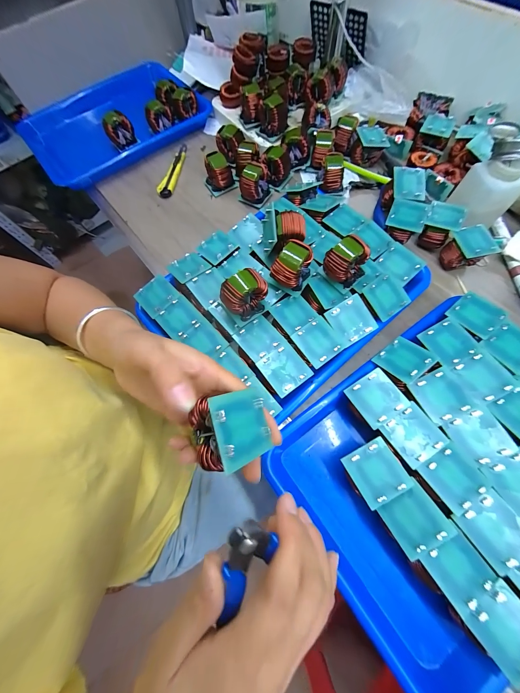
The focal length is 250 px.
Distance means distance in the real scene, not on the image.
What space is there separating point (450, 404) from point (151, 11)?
0.932m

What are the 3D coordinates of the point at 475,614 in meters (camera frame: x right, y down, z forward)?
(0.166, 0.206, 0.189)

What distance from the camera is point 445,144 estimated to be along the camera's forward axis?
41.6 centimetres

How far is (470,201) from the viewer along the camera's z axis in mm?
332

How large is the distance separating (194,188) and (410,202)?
13.97 inches

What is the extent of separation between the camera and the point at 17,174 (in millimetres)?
1255

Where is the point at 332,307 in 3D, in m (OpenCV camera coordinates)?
(0.085, -0.046, 0.289)

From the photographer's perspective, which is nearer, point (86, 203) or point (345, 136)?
point (345, 136)

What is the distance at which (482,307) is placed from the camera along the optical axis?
281 mm

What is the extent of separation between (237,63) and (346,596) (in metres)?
0.775

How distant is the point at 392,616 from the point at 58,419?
1.102 ft

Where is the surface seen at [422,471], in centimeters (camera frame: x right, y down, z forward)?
(15.1, 11.6, 22.9)

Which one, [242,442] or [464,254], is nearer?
[242,442]

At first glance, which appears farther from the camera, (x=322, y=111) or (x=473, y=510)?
(x=322, y=111)

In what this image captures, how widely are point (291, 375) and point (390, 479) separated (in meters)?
0.130

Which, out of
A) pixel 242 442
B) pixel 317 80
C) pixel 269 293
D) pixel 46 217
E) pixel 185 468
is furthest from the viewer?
pixel 46 217

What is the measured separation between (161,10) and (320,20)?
1.162 ft

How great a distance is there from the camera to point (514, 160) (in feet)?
0.972

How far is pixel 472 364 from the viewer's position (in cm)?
25.9

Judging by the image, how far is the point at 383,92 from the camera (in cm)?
43.2

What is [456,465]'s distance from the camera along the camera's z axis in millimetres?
229

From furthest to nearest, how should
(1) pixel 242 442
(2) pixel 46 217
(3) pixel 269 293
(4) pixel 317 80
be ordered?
1. (2) pixel 46 217
2. (4) pixel 317 80
3. (3) pixel 269 293
4. (1) pixel 242 442

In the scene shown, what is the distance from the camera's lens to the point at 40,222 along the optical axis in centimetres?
121.6
